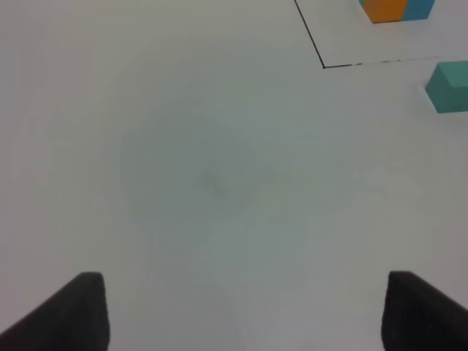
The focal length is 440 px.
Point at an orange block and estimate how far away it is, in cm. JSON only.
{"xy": [392, 14], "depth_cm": 58.0}
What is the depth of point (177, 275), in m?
0.378
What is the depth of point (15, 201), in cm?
42.2
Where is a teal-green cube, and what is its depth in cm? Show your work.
Position in the image: (447, 85)
Edge pixels: (446, 62), (446, 112)
Size in pixels = 112 − 62 = 50 px
Real size ≈ 5.3 cm
Distance = focal length × real size / size in pixels = 440 × 5.3 / 50 = 46.6 cm
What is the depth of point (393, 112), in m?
0.490
